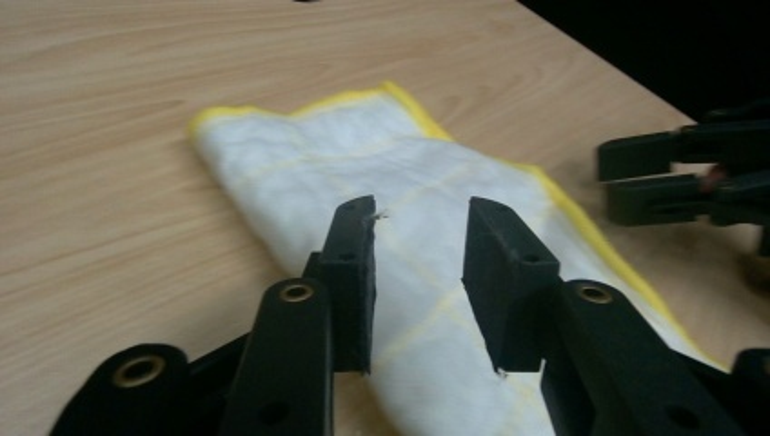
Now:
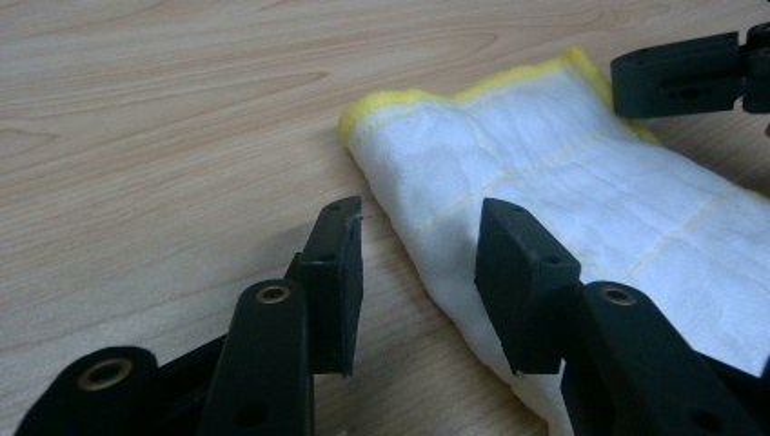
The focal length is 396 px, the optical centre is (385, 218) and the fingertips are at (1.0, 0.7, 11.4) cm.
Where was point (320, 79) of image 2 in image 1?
[177, 105]
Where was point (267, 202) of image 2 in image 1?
[129, 193]
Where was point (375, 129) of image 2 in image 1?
[207, 135]
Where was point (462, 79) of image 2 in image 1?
[294, 99]
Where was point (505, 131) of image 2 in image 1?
[321, 134]
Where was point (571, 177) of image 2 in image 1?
[369, 162]
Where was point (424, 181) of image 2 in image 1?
[242, 166]
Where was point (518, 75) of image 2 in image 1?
[343, 98]
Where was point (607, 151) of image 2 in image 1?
[401, 146]
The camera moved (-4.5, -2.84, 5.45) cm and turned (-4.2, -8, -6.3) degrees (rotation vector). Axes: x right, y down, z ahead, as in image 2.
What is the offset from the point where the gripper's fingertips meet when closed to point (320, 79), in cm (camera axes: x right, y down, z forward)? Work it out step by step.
Match in image 1: (177, 105)
Lens distortion: small
Corrected for the turn = (177, 105) rotated by (4.2, 8, 6.3) degrees = (253, 62)
Parallax in x = 253 - 320 = -67 px
Pixels from centre = 253 - 385 = -132 px
Depth = (focal length × move right - pixels from centre × move ahead) / parallax = (396 × (-4.5) - (-132) × 5.45) / (-67) = (-1782 - (-719.4)) / (-67) = -1062.6 / (-67) = 15.9 cm
Right of the camera = (x - centre x) × depth / focal length = (320 - 385) × 15.9 / 396 = -2.6 cm
Down from the camera = (y - centre y) × depth / focal length = (79 - 218) × 15.9 / 396 = -5.6 cm
Offset = (right, down, depth) - fingertips = (-2.6, -5.6, 15.9) - (1.0, 0.7, 11.4) = (-3.6, -6.3, 4.5) cm
Between the fingers? no
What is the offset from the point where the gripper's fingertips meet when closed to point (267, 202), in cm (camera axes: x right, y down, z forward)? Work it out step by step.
Match in image 1: (129, 193)
Lens distortion: small
Corrected for the turn = (129, 193) rotated by (4.2, 8, 6.3) degrees = (205, 143)
Parallax in x = 205 - 267 = -62 px
Pixels from centre = 205 - 385 = -180 px
Depth = (focal length × move right - pixels from centre × move ahead) / parallax = (396 × (-4.5) - (-180) × 5.45) / (-62) = (-1782 - (-981)) / (-62) = -801 / (-62) = 12.9 cm
Right of the camera = (x - centre x) × depth / focal length = (267 - 385) × 12.9 / 396 = -3.8 cm
Down from the camera = (y - centre y) × depth / focal length = (202 - 218) × 12.9 / 396 = -0.5 cm
Offset = (right, down, depth) - fingertips = (-3.8, -0.5, 12.9) - (1.0, 0.7, 11.4) = (-4.8, -1.2, 1.5) cm
Between the fingers? no
